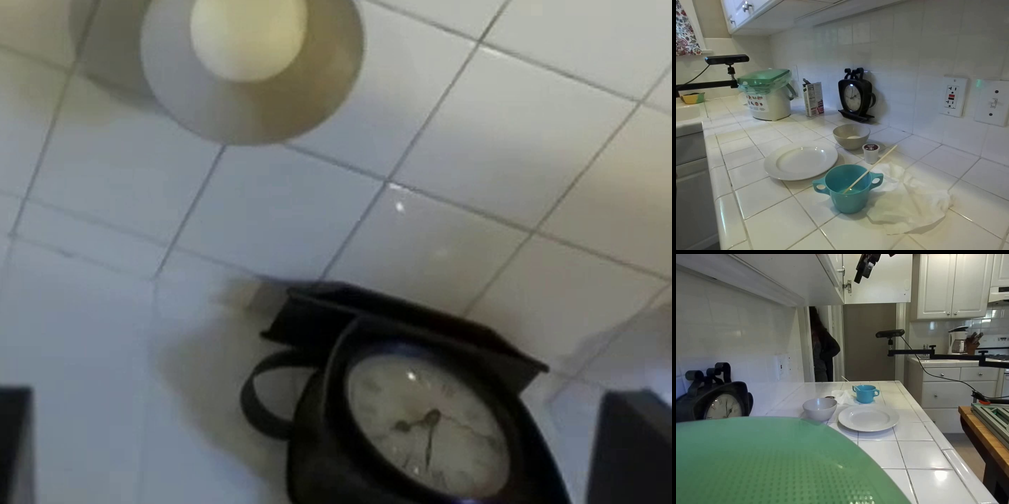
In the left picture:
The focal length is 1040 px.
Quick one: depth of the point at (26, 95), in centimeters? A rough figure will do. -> The depth is 66cm.
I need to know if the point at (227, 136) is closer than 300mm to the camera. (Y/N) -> N.
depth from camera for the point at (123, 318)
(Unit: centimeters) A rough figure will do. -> I'd estimate 71cm.
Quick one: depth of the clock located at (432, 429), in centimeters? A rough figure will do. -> Roughly 71cm from the viewpoint.
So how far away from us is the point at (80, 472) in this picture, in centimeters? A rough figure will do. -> I'd estimate 60cm.
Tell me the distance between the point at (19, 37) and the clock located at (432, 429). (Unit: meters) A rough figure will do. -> That's roughly 0.37m.
